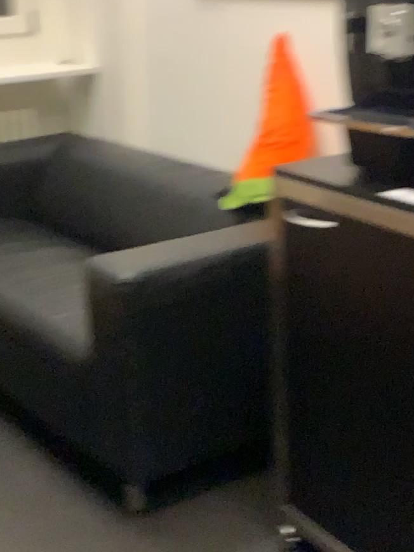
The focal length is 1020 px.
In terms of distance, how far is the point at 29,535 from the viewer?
2.49 m

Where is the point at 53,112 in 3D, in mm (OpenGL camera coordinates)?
(-627, 670, -4125)

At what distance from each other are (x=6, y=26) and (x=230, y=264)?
7.48 ft

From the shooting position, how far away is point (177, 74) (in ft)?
11.5

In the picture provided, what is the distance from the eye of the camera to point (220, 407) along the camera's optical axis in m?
2.50

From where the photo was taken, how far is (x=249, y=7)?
10.6 ft

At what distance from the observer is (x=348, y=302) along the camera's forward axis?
209cm

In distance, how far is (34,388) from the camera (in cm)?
293

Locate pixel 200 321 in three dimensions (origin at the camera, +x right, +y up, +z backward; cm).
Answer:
(-1, -10, -235)

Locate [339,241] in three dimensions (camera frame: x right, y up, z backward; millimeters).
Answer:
(267, 72, -2074)

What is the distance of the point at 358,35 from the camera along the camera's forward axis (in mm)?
1924

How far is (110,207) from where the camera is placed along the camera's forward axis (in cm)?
337

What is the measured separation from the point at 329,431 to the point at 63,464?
918 mm

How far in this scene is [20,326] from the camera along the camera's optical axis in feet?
8.57
